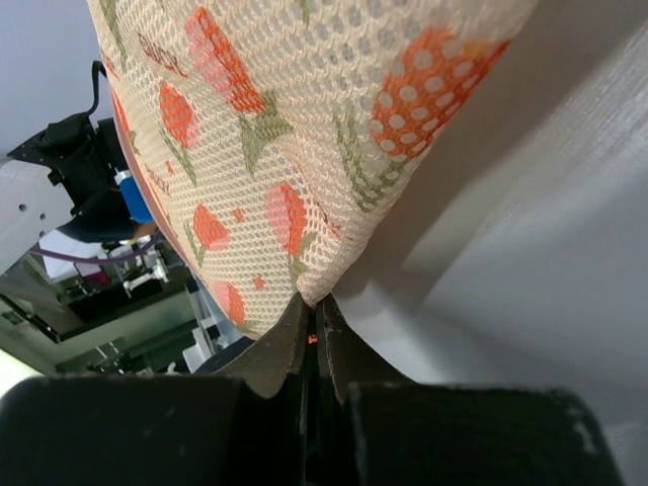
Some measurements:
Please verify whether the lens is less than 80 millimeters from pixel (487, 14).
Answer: yes
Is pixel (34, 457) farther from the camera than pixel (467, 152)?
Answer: no
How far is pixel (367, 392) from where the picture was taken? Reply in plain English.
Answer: From the lens, pixel (367, 392) is about 34 millimeters away.
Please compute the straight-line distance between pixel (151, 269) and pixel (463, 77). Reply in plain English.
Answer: The direct distance between pixel (151, 269) and pixel (463, 77) works out to 3800 millimeters.
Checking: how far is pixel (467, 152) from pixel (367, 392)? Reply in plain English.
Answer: Pixel (467, 152) and pixel (367, 392) sit about 68 millimeters from each other.
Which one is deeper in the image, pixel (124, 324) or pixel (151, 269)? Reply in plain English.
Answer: As for pixel (151, 269) and pixel (124, 324), the farther away is pixel (124, 324).
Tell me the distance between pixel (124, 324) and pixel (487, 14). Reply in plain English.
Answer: Pixel (124, 324) and pixel (487, 14) sit about 4759 millimeters from each other.
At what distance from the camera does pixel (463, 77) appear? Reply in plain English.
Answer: By my estimate, pixel (463, 77) is 69 millimeters from the camera.
